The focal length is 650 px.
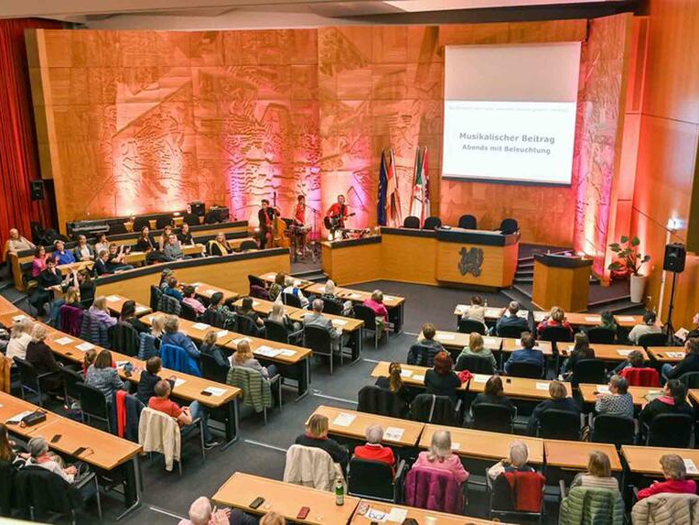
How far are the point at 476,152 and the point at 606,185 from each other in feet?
11.5

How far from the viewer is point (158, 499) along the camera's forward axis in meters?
6.73

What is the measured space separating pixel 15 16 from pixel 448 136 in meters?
11.7

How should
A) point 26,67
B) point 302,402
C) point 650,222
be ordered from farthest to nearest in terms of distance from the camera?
1. point 26,67
2. point 650,222
3. point 302,402

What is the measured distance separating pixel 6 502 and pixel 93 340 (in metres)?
3.97

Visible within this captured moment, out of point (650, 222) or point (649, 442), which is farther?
point (650, 222)

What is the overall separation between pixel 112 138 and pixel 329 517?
46.1ft

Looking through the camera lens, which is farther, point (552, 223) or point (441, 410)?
point (552, 223)

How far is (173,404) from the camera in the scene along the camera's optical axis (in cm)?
691

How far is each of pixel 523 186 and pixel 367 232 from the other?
13.2ft

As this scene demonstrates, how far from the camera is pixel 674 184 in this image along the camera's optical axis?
1148 cm

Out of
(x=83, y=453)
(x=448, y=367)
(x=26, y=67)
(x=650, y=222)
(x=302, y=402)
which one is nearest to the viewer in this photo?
(x=83, y=453)

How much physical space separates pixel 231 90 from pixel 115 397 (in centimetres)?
1204

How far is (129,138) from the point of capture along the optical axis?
55.6 feet

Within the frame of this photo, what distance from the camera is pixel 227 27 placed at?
1813 cm

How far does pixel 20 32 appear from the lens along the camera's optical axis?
1583cm

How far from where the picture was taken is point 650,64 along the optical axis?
514 inches

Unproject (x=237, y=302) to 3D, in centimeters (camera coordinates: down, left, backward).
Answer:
(69, 191, -1111)

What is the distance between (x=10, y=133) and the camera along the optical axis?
50.8 ft

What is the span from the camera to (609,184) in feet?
44.3

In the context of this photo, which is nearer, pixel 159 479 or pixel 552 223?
pixel 159 479

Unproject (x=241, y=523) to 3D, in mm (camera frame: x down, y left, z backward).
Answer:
(2036, 847, -5092)

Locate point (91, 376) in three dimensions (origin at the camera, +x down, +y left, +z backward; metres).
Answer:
(1.30, 2.96, -7.46)
